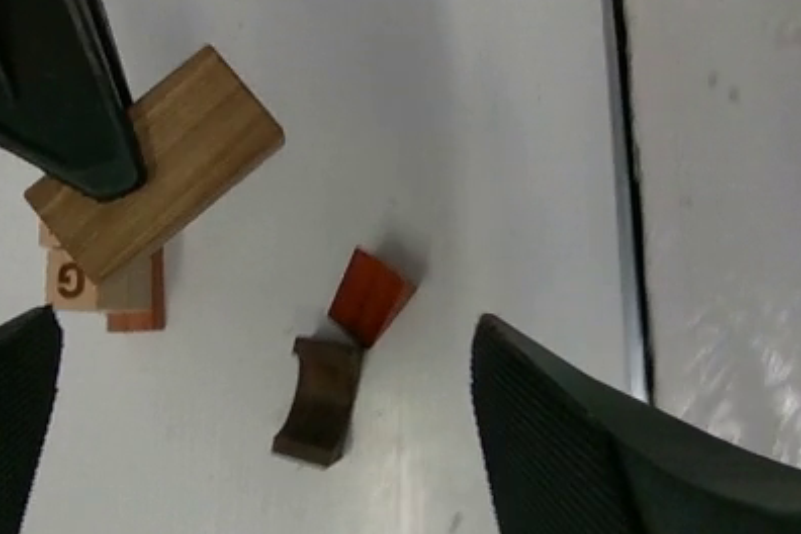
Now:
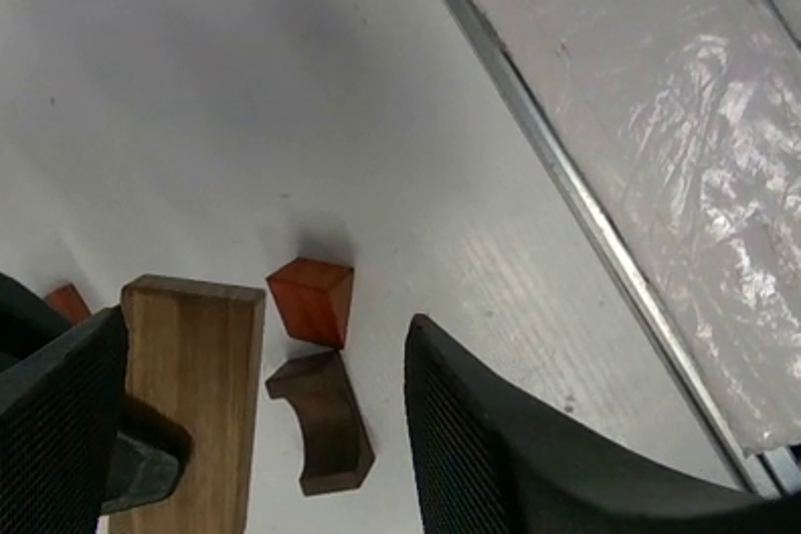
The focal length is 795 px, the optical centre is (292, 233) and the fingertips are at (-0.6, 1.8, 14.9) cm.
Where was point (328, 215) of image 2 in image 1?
[421, 235]
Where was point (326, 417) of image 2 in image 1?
[324, 396]
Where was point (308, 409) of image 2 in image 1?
[312, 380]
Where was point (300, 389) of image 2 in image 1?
[318, 356]
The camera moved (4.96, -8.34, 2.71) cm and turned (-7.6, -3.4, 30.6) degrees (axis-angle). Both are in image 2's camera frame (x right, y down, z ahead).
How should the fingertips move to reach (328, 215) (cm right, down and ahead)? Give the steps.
Match in image 1: (421, 235)
Lens distortion: small
With the camera's turn undone = (421, 235) rotated by (7.6, 3.4, -30.6) degrees = (425, 53)
Shift in y = 53 - 215 = -162 px
Pixels from centre = 53 - 233 = -180 px
Depth = (focal length · move down - pixels from centre · move ahead) / shift = (795 · (-8.34) - (-180) · 2.71) / (-162) = (-6630.3 - (-487.8)) / (-162) = -6142.5 / (-162) = 37.9 cm
Right of the camera = (x - centre x) · depth / focal length = (328 - 292) · 37.9 / 795 = 1.7 cm
Down from the camera = (y - centre y) · depth / focal length = (215 - 233) · 37.9 / 795 = -0.9 cm
From the fingertips = (right, down, depth) - fingertips = (1.7, -0.9, 37.9) - (-0.6, 1.8, 14.9) = (2.3, -2.7, 23.0) cm
Between the fingers? no
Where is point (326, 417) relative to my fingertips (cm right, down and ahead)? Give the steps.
Match in image 1: (324, 396)
Lens distortion: small
With the camera's turn undone = (324, 396) rotated by (7.6, 3.4, -30.6) degrees = (419, 243)
Shift in y = 243 - 417 = -174 px
Pixels from centre = 243 - 233 = 10 px
Depth = (focal length · move down - pixels from centre · move ahead) / shift = (795 · (-8.34) - 10 · 2.71) / (-174) = (-6630.3 - 27.1) / (-174) = -6657.4 / (-174) = 38.3 cm
Right of the camera = (x - centre x) · depth / focal length = (326 - 292) · 38.3 / 795 = 1.6 cm
Down from the camera = (y - centre y) · depth / focal length = (417 - 233) · 38.3 / 795 = 8.9 cm
From the fingertips = (right, down, depth) - fingertips = (1.6, 8.9, 38.3) - (-0.6, 1.8, 14.9) = (2.2, 7.1, 23.4) cm
Between the fingers? no
